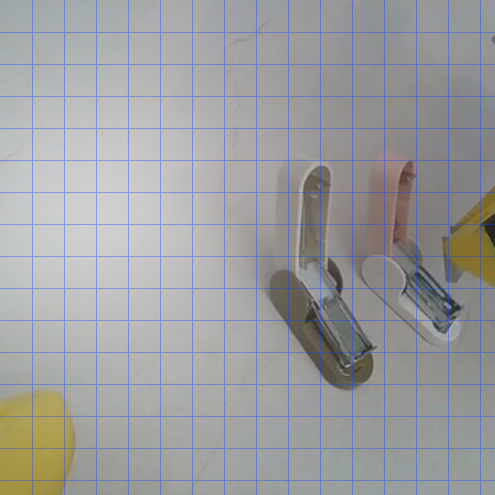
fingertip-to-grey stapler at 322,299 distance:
16.5 cm
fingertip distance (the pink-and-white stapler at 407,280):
20.9 cm
